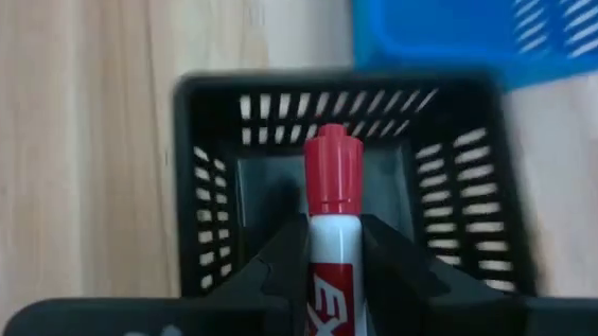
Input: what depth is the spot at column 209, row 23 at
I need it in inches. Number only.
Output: 7
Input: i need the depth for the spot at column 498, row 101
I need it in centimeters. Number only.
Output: 12
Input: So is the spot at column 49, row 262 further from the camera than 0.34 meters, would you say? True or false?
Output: False.
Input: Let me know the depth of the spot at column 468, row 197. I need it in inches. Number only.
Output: 5
